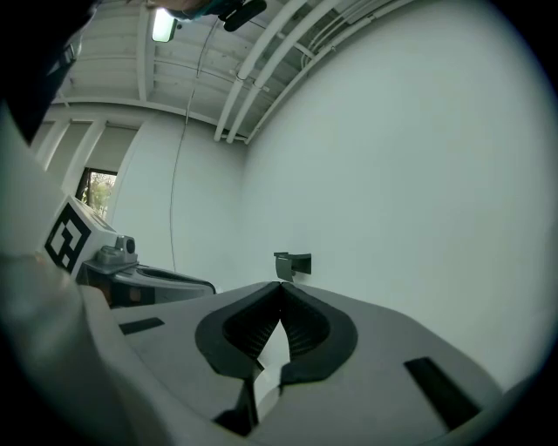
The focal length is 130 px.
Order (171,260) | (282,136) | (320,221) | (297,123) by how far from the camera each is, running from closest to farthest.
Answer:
(320,221), (297,123), (282,136), (171,260)

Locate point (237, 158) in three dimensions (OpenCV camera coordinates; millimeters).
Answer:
(-620, -870, 1796)

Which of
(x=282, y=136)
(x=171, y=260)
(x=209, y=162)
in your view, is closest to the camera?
(x=282, y=136)

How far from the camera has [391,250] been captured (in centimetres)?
34.7

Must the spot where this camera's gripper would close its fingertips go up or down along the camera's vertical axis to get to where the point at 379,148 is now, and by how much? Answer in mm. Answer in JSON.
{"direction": "up", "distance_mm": 325}

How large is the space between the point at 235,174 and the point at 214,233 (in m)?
0.846

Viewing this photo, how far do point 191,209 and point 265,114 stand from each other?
4.563 feet

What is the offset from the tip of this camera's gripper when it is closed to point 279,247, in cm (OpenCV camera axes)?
(0.4, 14.1, 74.4)

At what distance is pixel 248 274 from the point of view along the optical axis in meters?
1.178

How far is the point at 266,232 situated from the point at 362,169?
0.771 metres

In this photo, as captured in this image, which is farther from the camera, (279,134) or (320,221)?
(279,134)

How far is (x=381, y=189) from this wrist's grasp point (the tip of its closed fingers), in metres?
0.498

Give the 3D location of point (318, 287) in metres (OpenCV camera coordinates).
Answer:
(0.179, 0.318, 0.557)

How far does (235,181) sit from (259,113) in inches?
41.89

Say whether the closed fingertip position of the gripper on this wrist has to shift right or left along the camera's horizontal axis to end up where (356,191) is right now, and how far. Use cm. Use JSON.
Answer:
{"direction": "right", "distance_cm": 31.3}

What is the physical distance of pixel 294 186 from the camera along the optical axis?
32.15 inches

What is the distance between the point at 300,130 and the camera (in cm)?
84.9

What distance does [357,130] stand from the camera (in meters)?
0.493

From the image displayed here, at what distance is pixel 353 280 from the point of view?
1.425 ft

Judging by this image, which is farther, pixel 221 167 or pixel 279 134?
pixel 221 167

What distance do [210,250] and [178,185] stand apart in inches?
33.53

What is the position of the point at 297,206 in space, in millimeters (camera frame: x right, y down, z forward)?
(104, -71, 764)

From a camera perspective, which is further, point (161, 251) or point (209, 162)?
point (209, 162)

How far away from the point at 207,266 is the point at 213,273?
109 mm

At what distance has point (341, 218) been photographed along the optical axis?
525 millimetres

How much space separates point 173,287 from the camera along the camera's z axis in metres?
0.098

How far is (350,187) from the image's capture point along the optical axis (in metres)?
0.505
